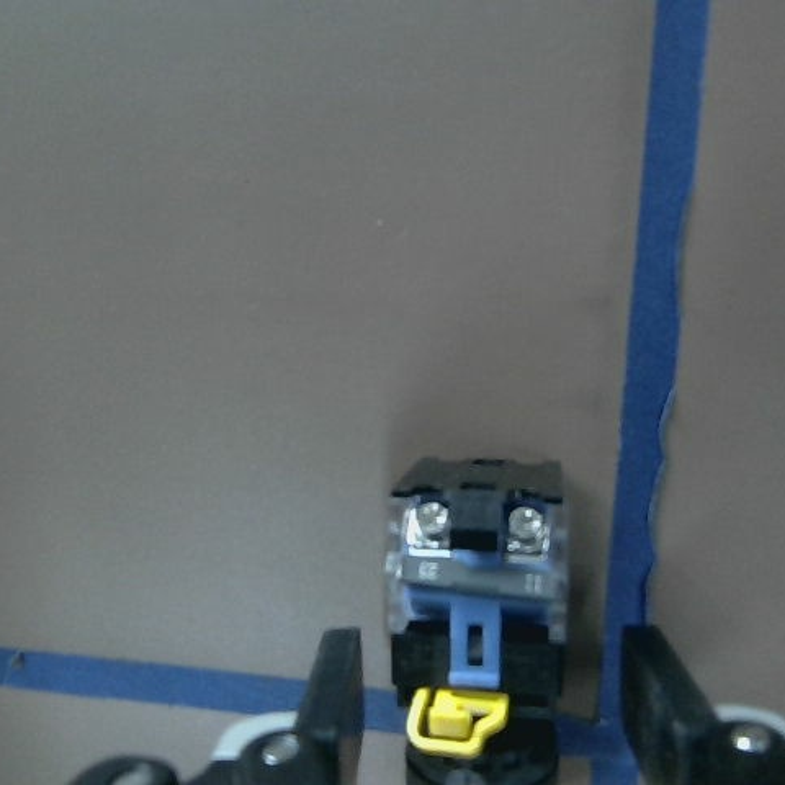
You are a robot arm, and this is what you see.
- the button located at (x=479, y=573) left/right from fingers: Left by 0.4 centimeters
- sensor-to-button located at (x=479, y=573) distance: 12.5 centimeters
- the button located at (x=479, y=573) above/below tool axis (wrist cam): Up by 3.2 centimeters
